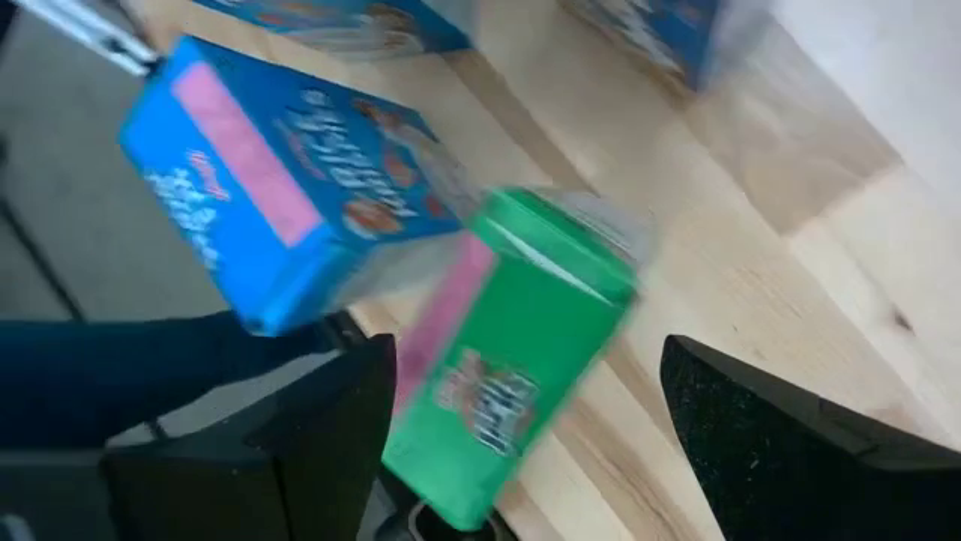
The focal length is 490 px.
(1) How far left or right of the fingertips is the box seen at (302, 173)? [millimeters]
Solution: Estimate: 59 millimeters left.
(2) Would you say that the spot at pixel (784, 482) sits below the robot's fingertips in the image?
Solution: Yes.
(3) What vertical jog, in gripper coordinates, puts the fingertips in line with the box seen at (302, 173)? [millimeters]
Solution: It's 35 millimeters up.
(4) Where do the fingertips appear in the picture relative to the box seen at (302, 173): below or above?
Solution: The fingertips appear below the box seen at (302, 173) in the picture.
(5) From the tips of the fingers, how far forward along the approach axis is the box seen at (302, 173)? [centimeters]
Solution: Around 3.4 centimeters to go.
